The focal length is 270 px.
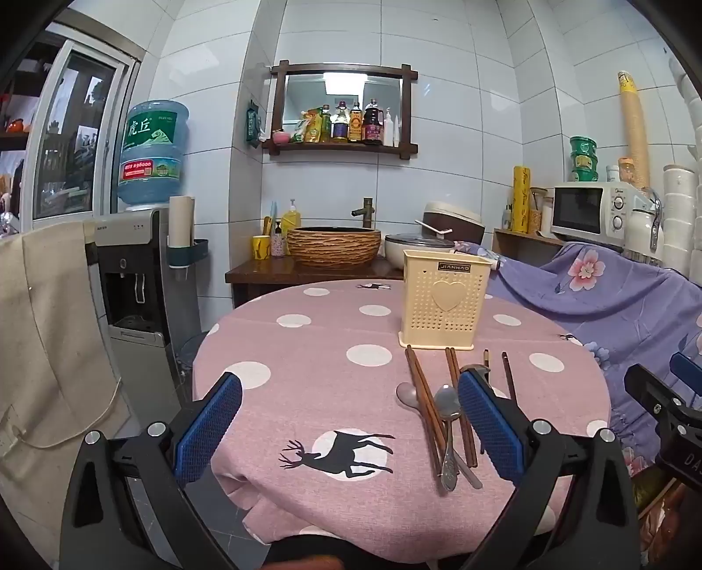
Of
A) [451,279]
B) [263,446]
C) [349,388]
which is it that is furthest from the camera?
[451,279]

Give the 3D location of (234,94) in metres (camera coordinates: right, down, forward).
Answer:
(-0.455, -0.785, 0.765)

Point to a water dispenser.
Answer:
(131,271)

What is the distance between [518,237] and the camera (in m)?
1.32

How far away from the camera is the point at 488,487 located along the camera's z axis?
0.17 meters

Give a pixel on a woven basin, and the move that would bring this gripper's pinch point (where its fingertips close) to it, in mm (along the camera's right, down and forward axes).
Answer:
(334, 245), offset (-57, -209, 801)

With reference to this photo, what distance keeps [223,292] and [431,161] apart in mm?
1188

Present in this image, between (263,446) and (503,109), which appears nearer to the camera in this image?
(263,446)

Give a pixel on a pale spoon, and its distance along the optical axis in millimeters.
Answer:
[408, 394], 307 millimeters

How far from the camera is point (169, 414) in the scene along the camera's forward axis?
82.8 centimetres

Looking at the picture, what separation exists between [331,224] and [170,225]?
80.1cm

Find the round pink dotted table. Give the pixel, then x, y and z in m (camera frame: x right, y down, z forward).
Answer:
[307,350], at (-0.068, 0.088, 0.420)

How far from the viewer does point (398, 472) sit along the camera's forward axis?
203 millimetres

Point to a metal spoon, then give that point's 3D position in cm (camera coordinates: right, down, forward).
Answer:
[446, 401], at (11.3, 12.5, 28.5)

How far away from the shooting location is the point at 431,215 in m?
1.15

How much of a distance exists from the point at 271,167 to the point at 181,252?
730 mm

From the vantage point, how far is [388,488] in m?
0.18

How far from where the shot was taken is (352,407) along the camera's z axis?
29.3cm

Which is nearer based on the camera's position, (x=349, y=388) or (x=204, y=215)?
(x=349, y=388)

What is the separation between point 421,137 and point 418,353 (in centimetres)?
123.9

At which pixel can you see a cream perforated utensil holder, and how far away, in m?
(445, 302), 0.409 m

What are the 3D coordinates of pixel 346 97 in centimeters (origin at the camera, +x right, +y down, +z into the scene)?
(-2.2, -103.9, 114.3)

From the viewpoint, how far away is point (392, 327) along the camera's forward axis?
519mm
